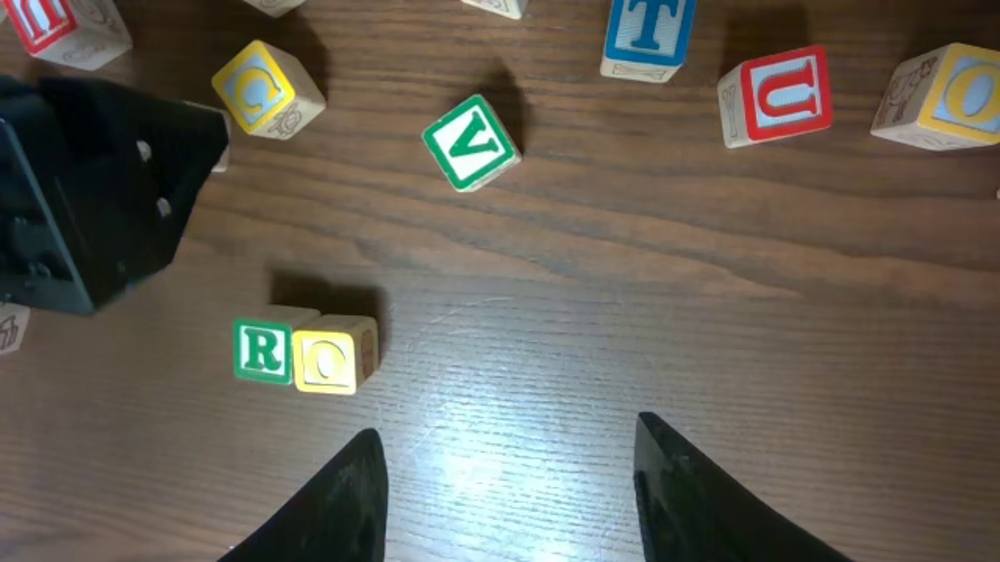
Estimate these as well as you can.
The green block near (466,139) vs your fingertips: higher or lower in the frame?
higher
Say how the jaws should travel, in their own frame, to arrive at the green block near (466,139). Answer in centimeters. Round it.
left 1 cm / up 4 cm / forward 14 cm
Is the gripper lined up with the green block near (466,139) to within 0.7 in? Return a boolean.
false
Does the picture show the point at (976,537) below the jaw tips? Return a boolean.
true
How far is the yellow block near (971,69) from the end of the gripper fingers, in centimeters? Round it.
around 22 cm
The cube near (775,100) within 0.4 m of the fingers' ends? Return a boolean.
true
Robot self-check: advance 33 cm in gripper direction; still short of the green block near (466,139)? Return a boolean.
false
